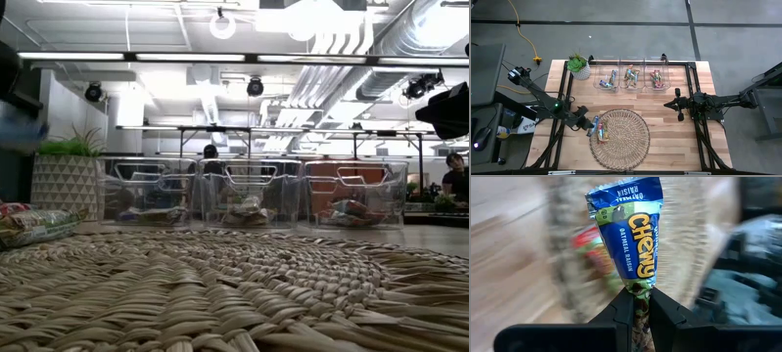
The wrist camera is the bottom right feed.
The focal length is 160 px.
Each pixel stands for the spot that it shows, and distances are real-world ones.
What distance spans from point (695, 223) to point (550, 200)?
308 mm

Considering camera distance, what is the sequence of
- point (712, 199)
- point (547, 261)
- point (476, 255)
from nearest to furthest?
point (476, 255), point (547, 261), point (712, 199)

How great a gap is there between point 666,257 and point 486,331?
24.6 cm

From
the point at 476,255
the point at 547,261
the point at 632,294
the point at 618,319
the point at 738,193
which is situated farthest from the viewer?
the point at 738,193

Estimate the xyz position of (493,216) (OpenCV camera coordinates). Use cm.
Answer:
(-9.8, -3.6, 11.4)

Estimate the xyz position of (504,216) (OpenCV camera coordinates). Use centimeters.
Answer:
(-9.4, -3.8, 11.8)

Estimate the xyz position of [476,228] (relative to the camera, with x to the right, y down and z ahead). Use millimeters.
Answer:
(-105, -26, 109)

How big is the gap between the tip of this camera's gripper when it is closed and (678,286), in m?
0.237

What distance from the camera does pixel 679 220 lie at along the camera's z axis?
11.68 inches

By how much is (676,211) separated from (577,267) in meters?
0.213

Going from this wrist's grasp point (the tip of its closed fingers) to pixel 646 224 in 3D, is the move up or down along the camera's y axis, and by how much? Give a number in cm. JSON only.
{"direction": "up", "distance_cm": 3.9}

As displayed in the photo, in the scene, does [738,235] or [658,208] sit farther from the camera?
[738,235]

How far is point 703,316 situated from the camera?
0.369 meters

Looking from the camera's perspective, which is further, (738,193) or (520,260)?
(738,193)

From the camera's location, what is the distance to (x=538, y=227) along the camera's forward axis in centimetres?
13.4

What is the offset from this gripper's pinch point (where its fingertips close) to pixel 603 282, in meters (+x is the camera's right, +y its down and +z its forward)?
(-0.038, 0.000, 0.073)

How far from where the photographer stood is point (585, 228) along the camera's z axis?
154 millimetres

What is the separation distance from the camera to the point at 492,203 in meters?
0.113

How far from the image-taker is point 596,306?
0.586 feet

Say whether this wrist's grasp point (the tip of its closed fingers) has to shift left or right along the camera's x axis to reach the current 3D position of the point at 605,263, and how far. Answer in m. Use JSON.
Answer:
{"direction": "left", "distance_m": 0.033}

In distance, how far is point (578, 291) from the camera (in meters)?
0.163

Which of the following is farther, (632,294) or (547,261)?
(547,261)

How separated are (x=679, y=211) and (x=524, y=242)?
0.854 feet

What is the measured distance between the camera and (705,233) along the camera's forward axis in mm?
397

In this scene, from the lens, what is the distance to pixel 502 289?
0.404 feet

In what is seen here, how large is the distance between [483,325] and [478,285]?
3.1 cm

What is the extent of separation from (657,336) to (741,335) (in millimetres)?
46
